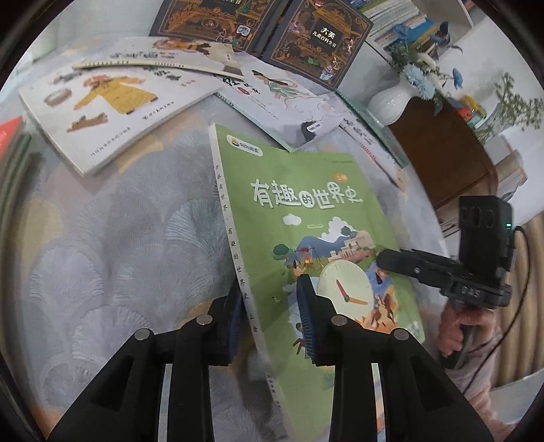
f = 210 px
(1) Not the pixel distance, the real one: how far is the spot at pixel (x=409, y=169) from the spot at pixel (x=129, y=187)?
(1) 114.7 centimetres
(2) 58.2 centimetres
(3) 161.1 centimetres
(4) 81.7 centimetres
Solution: 2
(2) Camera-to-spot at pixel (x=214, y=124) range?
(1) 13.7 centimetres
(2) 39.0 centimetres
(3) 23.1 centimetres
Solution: 1
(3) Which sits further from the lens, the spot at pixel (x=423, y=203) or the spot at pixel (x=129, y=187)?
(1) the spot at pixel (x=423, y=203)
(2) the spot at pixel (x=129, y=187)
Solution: 1
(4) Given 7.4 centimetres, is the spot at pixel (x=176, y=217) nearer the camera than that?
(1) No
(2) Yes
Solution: 1
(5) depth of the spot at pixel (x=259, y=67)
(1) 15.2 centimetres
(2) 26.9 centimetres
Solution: 2
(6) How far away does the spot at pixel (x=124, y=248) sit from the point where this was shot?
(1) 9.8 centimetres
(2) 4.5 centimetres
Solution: 1
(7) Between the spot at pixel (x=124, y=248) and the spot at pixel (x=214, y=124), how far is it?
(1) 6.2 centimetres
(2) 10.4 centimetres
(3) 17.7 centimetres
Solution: 2
